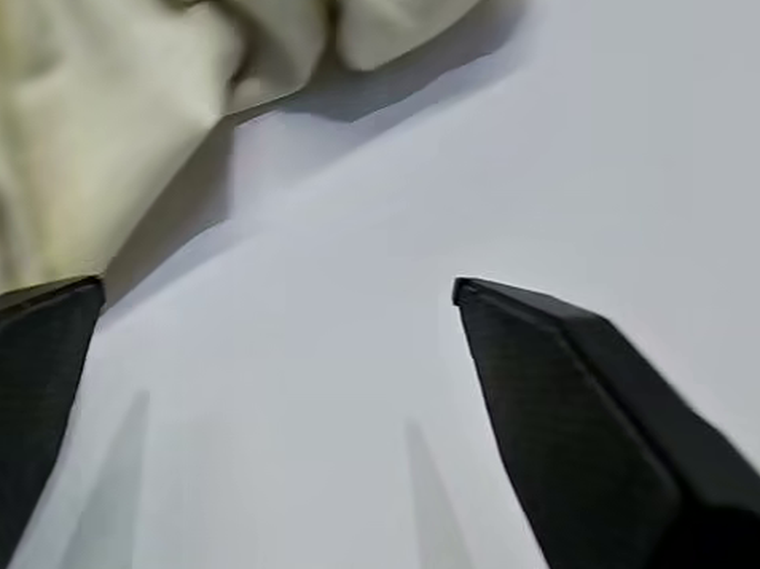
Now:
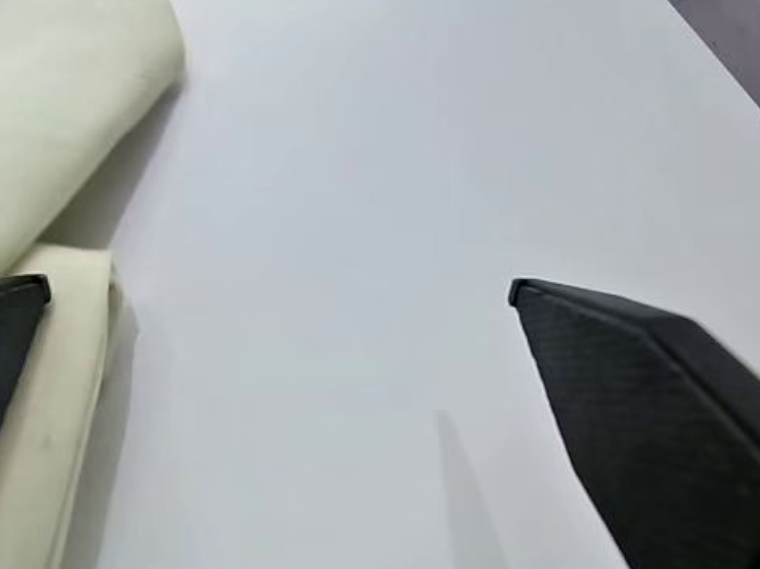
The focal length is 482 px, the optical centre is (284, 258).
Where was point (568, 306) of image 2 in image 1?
on the gripper
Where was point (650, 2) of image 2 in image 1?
out of view
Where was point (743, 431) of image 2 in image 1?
on the gripper
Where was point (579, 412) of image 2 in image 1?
on the gripper
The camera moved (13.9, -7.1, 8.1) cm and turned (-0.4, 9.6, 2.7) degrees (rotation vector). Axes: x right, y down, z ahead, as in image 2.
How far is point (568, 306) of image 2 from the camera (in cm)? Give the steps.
Same point in image 1: it moves with the camera, so can't triangulate
Depth ≈ 8.0 cm
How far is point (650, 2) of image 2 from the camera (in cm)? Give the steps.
Same point in image 1: out of view, so can't triangulate
Depth ≈ 23.8 cm
